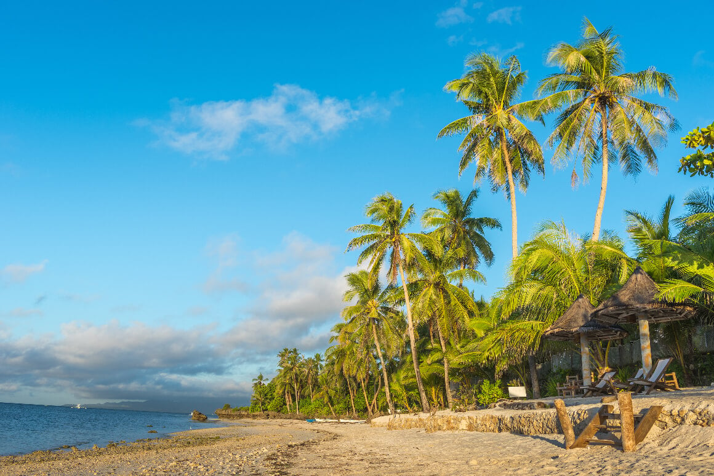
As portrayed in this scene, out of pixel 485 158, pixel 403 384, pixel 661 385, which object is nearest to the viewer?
pixel 661 385

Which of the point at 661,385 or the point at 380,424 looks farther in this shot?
the point at 380,424

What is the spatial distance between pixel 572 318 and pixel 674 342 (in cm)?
418

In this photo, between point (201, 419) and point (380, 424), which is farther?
point (201, 419)

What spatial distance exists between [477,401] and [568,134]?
12.3 metres

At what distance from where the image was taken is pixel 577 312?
1305 cm

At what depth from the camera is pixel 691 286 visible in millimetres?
10828

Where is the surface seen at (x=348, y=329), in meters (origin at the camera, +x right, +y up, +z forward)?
(-0.65, -7.24, 36.47)

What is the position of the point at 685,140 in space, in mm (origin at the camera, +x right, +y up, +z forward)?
(4933, 1463, 6945)

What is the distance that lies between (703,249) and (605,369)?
4.17m

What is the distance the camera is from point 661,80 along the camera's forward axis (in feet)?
64.0

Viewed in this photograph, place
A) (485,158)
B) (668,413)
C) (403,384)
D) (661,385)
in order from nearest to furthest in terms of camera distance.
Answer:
(668,413), (661,385), (485,158), (403,384)

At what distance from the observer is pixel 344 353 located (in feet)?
129

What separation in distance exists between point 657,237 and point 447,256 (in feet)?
37.4

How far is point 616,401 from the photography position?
28.8ft

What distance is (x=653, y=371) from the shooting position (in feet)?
34.0

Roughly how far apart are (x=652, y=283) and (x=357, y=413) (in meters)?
42.9

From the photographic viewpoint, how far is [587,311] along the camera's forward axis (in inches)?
512

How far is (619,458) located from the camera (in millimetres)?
6570

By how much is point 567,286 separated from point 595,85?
9.87 metres

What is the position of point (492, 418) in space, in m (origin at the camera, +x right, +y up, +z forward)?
(3.57, -4.75, 12.18)

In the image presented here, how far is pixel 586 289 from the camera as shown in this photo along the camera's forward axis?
1627 centimetres

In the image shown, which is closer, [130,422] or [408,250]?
[408,250]
